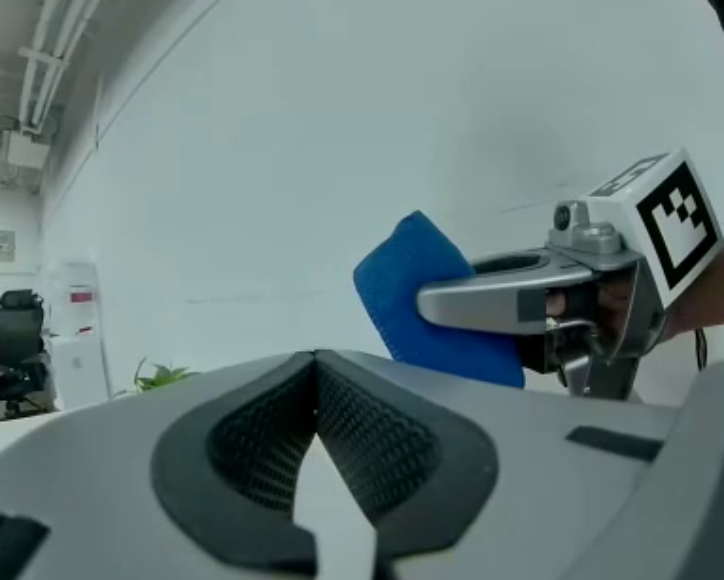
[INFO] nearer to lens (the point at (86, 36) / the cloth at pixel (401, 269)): the cloth at pixel (401, 269)
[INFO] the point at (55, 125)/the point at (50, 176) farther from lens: the point at (50, 176)
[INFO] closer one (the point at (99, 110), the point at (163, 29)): the point at (163, 29)
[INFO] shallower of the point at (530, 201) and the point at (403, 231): the point at (403, 231)
